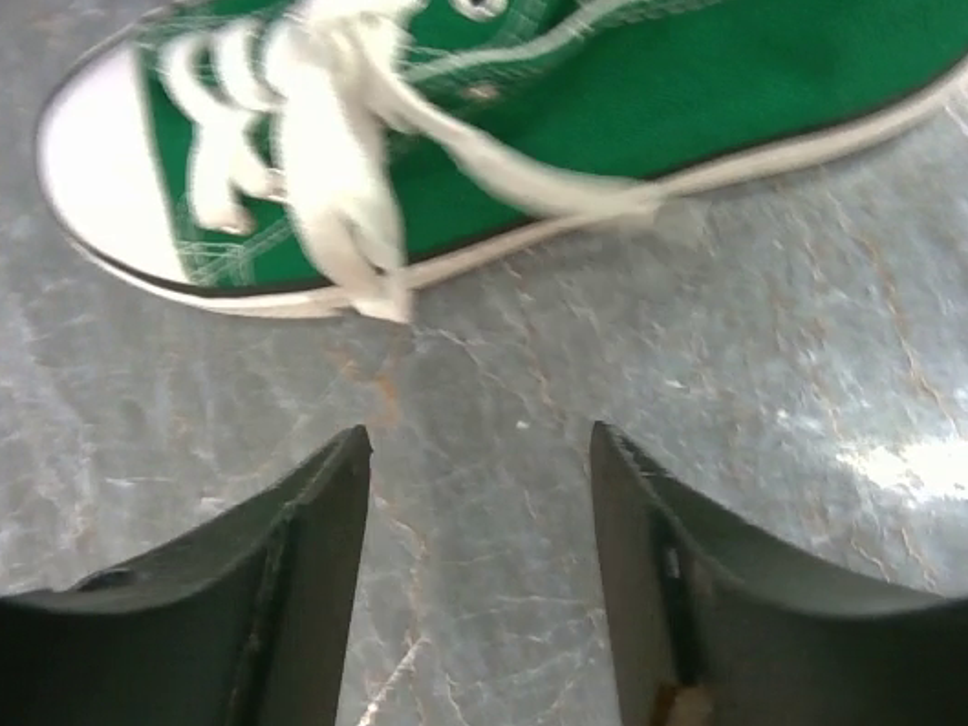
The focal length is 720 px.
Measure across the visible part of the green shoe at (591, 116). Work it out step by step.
Physical size ~ 23.3 cm
Edge pixels: (43, 116), (923, 116)
Size in pixels = 923 - 43 = 880 px
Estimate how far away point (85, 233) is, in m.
0.212
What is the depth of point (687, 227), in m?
0.188
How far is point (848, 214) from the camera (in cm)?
17.5
